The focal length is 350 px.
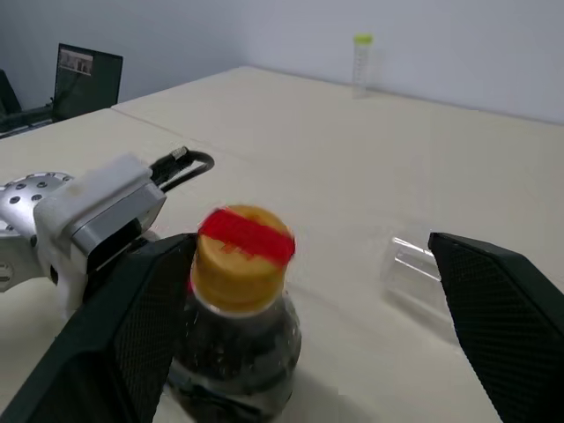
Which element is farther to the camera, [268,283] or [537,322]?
[268,283]

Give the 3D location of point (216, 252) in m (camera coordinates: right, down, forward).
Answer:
(-0.017, 0.011, 0.098)

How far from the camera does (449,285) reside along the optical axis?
92mm

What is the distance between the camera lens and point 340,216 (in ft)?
1.19

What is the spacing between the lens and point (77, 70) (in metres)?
0.88

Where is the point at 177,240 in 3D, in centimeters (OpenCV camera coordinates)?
(-2.5, 0.7, 8.8)

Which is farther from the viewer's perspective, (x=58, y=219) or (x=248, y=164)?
(x=248, y=164)

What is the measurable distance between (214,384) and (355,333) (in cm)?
14.7

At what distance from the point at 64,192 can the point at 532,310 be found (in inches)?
5.65

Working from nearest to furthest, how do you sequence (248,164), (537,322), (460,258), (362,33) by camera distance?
(537,322) → (460,258) → (248,164) → (362,33)

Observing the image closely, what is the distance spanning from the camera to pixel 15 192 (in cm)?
20.8

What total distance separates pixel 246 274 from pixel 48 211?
0.266 ft

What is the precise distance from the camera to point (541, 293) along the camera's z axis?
2.57 inches

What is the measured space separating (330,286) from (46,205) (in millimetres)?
212

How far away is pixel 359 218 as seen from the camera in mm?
358

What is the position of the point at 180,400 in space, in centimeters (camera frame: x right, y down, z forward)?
(-4.0, 7.9, 14.5)

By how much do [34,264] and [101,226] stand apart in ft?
0.38

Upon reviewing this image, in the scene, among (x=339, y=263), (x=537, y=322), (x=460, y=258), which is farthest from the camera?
(x=339, y=263)

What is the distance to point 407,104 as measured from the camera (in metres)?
0.62

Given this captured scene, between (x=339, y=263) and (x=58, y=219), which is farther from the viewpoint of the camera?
(x=339, y=263)

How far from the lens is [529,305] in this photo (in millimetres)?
64

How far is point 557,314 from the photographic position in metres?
0.06

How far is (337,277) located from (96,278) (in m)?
0.20
